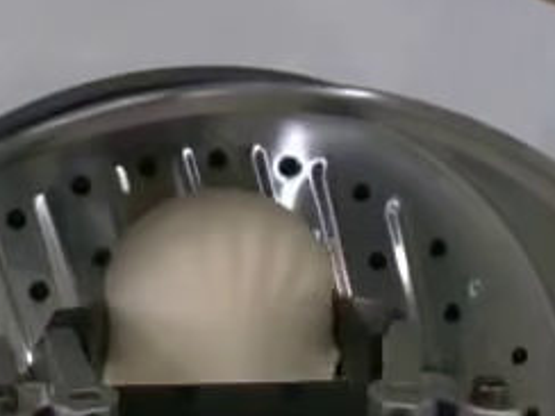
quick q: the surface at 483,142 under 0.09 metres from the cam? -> No
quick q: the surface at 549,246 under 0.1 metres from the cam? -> No
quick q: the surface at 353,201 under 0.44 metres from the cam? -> Yes
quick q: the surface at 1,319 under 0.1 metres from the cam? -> No
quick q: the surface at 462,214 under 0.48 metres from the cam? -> Yes
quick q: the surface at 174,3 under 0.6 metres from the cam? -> Yes
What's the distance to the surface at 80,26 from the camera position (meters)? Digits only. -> 0.369
